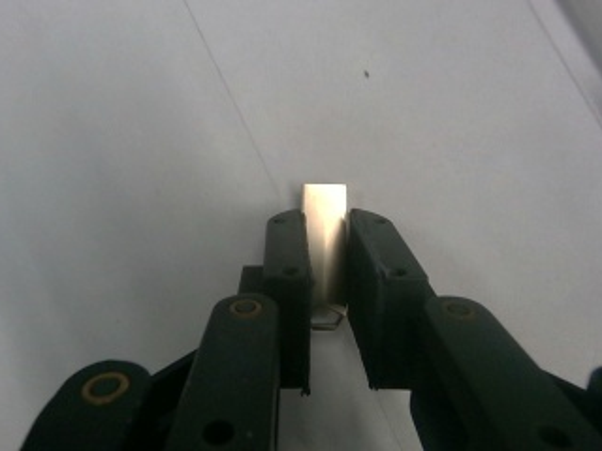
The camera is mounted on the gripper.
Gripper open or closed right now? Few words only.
Mostly closed, around an object
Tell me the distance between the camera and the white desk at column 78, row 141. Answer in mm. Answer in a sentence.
The camera is 119 millimetres from the white desk at column 78, row 141.
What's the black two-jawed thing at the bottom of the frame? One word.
Gripper
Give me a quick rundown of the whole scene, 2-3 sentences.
Two black gripper fingers reach in from the bottom and have a small, pale, blocky item between them, with what looks like a bit of bent metal at its near end. The surface below is plain light grey or white with a few thin lines and a small dark speck. Nothing else is lying around in view.
